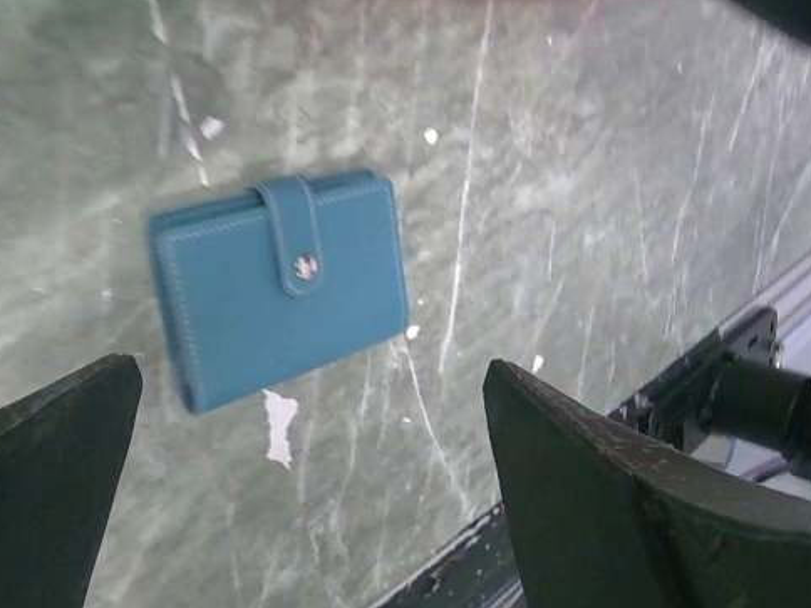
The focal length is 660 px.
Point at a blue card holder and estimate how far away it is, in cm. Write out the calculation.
Position in the image: (278, 278)
Endpoints: (254, 186), (310, 369)
Span in pixels = sqrt((310 - 254)**2 + (369 - 186)**2) = 191 px
Physical span ~ 7.7 cm
Distance from the camera = focal length * physical span / span in pixels = 660 * 7.7 / 191 = 26.6 cm
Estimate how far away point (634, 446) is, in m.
0.094
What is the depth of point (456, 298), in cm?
34.1
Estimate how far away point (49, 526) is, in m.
0.108
